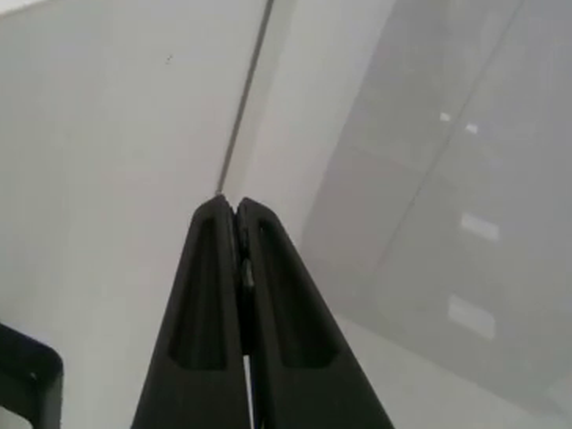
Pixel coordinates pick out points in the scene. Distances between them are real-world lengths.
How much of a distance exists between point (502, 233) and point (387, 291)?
0.269m

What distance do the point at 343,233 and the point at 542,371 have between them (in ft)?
1.620

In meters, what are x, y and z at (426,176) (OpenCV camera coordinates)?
(0.263, -0.069, 1.038)

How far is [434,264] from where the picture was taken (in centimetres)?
112.1

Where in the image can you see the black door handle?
[21, 401]

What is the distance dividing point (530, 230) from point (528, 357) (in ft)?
0.967

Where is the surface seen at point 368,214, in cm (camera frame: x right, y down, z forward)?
(16.7, 0.3, 111.2)

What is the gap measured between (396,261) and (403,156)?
0.243 meters

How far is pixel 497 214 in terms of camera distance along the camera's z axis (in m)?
1.031

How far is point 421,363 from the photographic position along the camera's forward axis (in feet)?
3.699

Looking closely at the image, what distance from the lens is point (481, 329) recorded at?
1.147m

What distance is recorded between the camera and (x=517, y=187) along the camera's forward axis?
1.002 m

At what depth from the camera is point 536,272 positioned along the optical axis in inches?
41.66

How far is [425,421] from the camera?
1.022 meters

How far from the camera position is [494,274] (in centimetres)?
108.5
